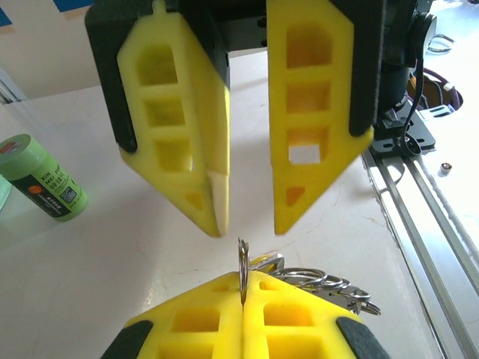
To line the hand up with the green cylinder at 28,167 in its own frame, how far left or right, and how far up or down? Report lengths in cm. It's 23.1 cm left and 5.3 cm down in the gripper's frame.
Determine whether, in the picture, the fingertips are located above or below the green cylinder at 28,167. The fingertips appear below the green cylinder at 28,167 in the picture.
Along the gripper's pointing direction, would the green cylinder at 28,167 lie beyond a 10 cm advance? Yes.
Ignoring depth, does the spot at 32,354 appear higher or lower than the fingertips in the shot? The spot at 32,354 is lower in the shot.
